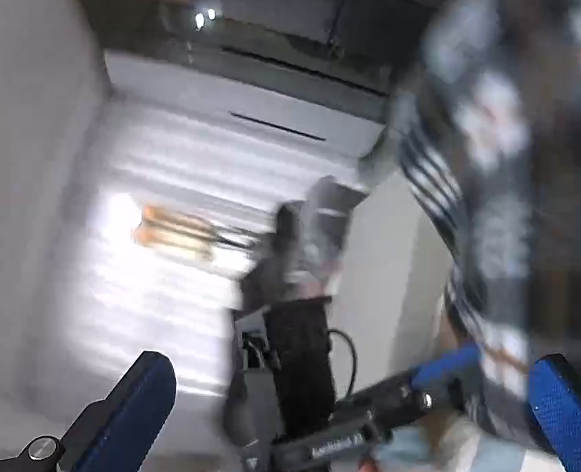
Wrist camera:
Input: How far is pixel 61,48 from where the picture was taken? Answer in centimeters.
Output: 245
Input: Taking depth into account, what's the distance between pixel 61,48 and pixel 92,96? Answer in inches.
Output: 25
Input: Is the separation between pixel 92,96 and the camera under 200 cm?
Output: Nope
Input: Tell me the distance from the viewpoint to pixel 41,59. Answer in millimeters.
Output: 2298
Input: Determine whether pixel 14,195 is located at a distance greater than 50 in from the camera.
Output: Yep
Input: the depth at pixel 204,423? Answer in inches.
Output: 115
